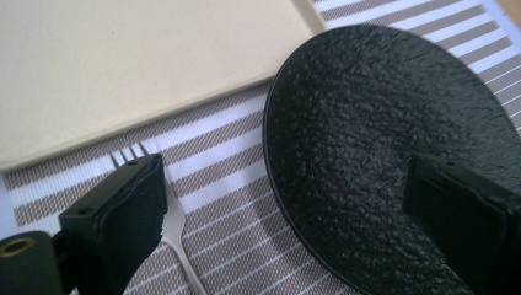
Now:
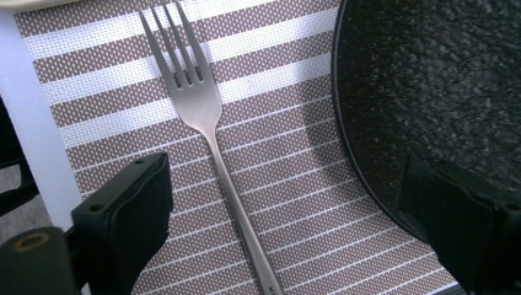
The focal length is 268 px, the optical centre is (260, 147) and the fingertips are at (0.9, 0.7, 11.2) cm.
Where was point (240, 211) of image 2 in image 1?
out of view
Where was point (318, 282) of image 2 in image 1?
out of view
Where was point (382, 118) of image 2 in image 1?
[319, 199]
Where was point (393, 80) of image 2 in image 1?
[320, 168]
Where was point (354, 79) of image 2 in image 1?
[287, 173]
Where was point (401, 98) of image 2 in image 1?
[330, 181]
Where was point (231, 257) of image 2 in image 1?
out of view
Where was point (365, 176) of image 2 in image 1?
[317, 252]
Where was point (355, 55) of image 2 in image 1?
[283, 156]
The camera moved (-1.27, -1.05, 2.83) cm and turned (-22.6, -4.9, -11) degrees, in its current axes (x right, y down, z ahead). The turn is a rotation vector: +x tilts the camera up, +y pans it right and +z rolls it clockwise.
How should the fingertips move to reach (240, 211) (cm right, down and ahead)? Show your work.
Match in image 1: out of view, so can't triangulate
Estimated depth ≈ 14.8 cm
Right of the camera = (x − centre x) × depth / focal length = (240 − 260) × 14.8 / 268 = -1.1 cm
Down from the camera = (y − centre y) × depth / focal length = (211 − 147) × 14.8 / 268 = 3.5 cm
From the fingertips = (right, down, depth) − fingertips = (-1.1, 3.5, 14.8) − (0.9, 0.7, 11.2) = (-2.0, 2.8, 3.6) cm
Would closing now pinch that exact spot? no
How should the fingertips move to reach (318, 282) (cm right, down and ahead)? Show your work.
Match in image 1: out of view, so can't triangulate
Estimated depth ≈ 16.2 cm
Right of the camera = (x − centre x) × depth / focal length = (318 − 260) × 16.2 / 268 = 3.5 cm
Down from the camera = (y − centre y) × depth / focal length = (282 − 147) × 16.2 / 268 = 8.2 cm
From the fingertips = (right, down, depth) − fingertips = (3.5, 8.2, 16.2) − (0.9, 0.7, 11.2) = (2.6, 7.5, 5.0) cm
Would closing now pinch that exact spot? no
